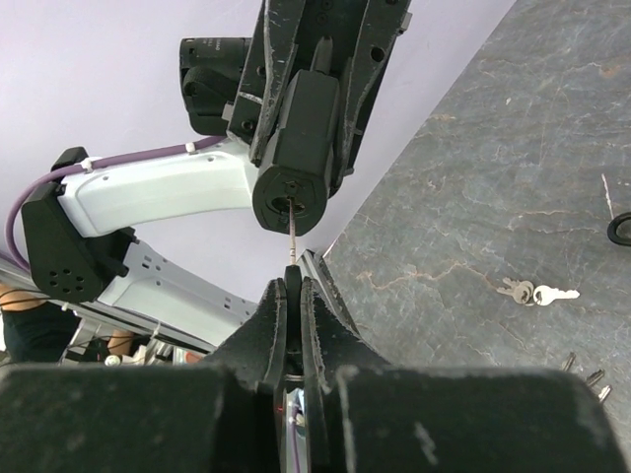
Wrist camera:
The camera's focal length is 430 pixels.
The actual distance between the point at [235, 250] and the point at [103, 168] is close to 475 millimetres.
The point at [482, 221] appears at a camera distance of 526 millimetres.
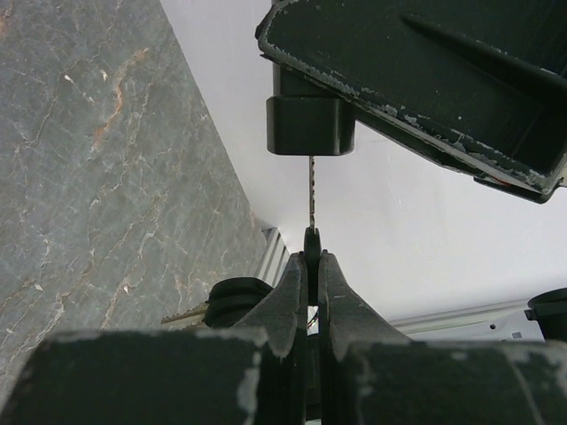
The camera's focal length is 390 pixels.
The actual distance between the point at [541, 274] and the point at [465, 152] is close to 747 millimetres.
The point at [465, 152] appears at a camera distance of 89 millimetres.
